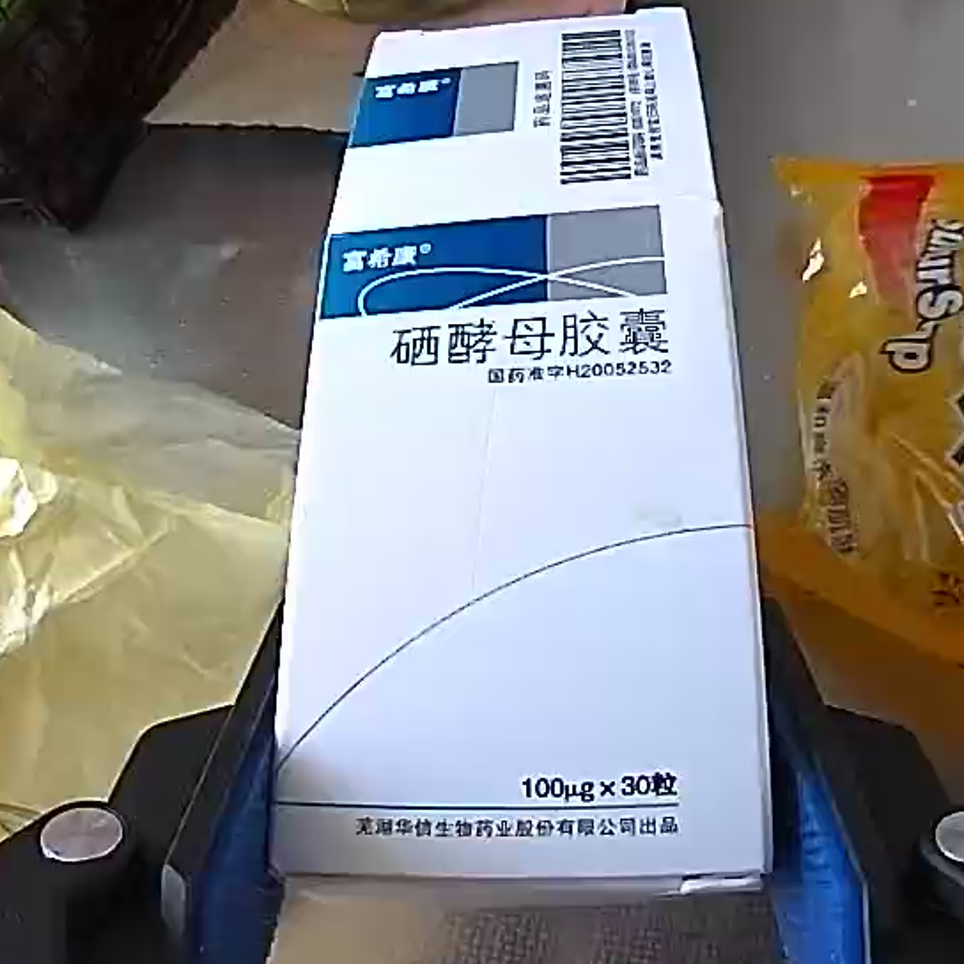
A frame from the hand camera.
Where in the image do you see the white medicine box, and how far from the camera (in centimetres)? (x=528, y=475), 10 cm
